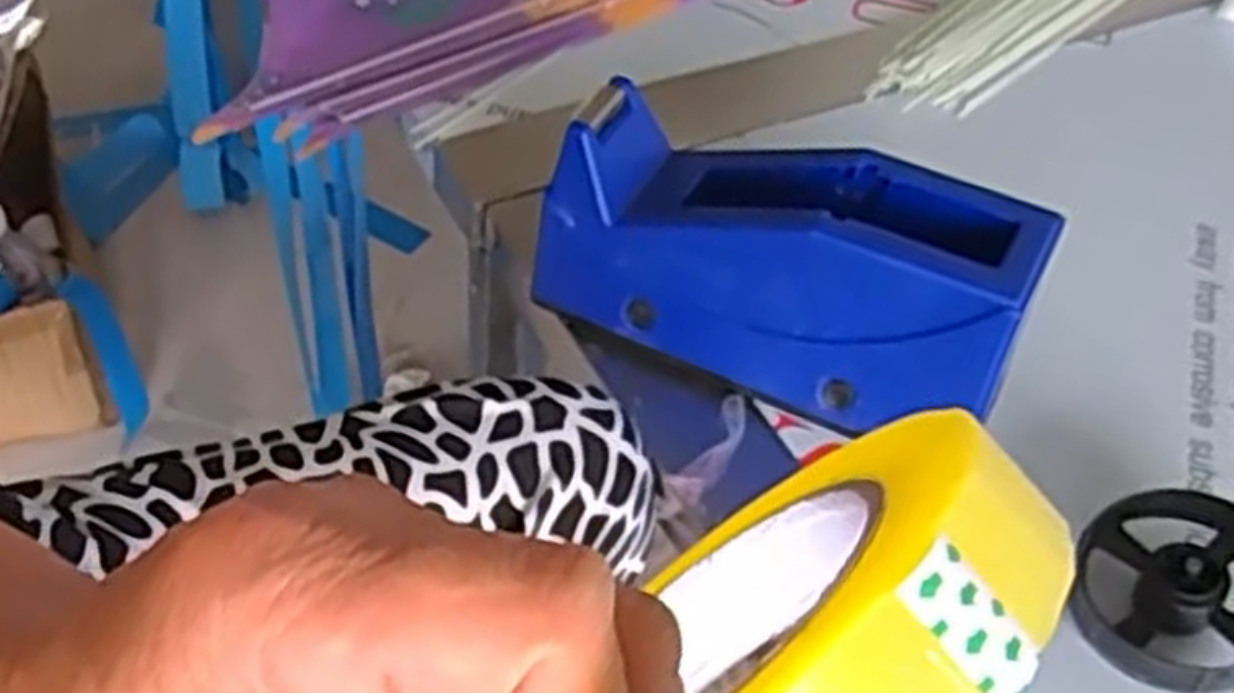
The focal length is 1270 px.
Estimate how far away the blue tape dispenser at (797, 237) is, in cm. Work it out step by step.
Opposite edges: (549, 179), (1016, 342)
Actual span ~ 20.8 cm
Span in pixels = sqrt((1016 - 549)**2 + (342 - 179)**2) = 495 px
Depth = focal length * actual span / span in pixels = 1270 * 20.8 / 495 = 53.4 cm
